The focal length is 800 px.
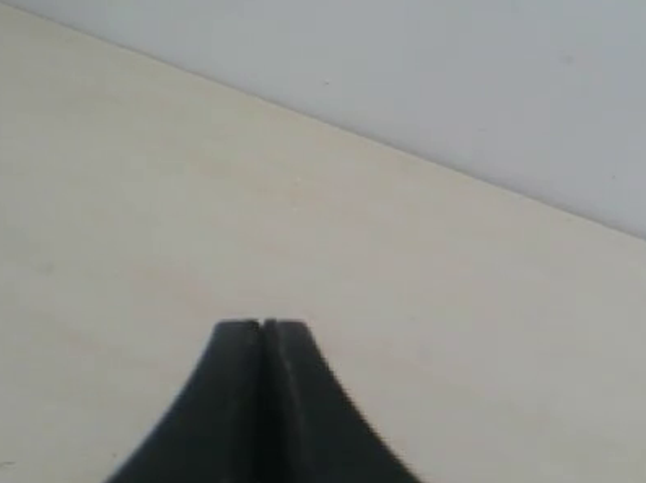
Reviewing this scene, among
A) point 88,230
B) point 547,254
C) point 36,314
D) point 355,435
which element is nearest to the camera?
point 355,435

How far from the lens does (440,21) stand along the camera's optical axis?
0.639m

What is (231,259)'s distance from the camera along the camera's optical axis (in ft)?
1.680

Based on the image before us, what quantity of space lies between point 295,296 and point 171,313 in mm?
83

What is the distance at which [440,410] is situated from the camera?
0.464 metres

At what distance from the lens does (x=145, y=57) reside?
0.708 meters

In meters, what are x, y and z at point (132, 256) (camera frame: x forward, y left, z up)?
(0.481, 0.115, -0.009)

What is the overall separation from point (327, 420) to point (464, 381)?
1.361ft

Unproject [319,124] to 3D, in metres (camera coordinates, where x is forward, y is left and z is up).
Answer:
(0.711, 0.003, 0.105)

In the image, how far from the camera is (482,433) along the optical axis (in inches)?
18.16

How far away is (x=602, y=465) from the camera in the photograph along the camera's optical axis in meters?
0.475

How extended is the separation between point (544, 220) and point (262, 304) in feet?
1.020

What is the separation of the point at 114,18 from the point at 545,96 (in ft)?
1.237

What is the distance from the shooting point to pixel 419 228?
61.7 cm

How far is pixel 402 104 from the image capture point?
2.268ft

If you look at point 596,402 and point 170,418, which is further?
point 596,402

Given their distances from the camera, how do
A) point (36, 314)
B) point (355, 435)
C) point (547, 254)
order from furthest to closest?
1. point (547, 254)
2. point (36, 314)
3. point (355, 435)

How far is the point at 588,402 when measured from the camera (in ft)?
1.688

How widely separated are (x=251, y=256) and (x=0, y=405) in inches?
7.65

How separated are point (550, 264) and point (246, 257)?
0.253 meters

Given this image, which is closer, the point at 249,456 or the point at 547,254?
the point at 249,456

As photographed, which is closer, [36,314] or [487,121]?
[36,314]

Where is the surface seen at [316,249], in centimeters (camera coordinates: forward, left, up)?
(55.1, 0.5, -0.5)
